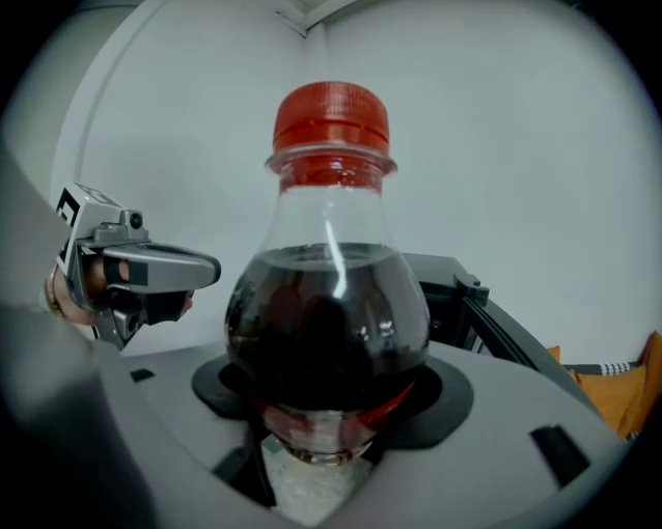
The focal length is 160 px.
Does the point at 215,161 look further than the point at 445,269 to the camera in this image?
Yes

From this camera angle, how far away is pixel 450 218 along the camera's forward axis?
0.477 metres

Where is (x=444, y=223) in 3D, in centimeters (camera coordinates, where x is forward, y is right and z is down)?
(49.6, 42.1, -15.1)

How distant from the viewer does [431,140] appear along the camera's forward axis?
1.445 ft

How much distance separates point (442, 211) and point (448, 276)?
1.112 feet

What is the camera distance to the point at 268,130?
535 millimetres

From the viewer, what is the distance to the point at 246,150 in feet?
1.649

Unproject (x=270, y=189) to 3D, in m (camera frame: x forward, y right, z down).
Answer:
(0.584, -0.250, -0.309)

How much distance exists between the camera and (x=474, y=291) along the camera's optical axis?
0.620 ft

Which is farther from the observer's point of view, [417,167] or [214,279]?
[417,167]

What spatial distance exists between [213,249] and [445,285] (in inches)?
26.89

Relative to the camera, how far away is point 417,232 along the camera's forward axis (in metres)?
0.564

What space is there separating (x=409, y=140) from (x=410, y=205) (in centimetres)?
27.4

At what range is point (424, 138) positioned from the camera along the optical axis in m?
0.452

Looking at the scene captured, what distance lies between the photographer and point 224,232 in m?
0.507

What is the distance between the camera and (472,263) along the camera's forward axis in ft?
1.504

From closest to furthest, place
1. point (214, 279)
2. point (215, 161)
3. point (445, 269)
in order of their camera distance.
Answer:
1. point (214, 279)
2. point (445, 269)
3. point (215, 161)

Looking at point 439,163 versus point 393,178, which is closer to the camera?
point 439,163

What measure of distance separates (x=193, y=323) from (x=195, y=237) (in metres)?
0.305

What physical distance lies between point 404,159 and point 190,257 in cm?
72.1

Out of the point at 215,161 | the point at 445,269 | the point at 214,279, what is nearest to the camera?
the point at 214,279

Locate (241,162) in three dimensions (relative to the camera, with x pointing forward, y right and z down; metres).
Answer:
(0.501, -0.355, -0.402)

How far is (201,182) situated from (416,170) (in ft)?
2.627
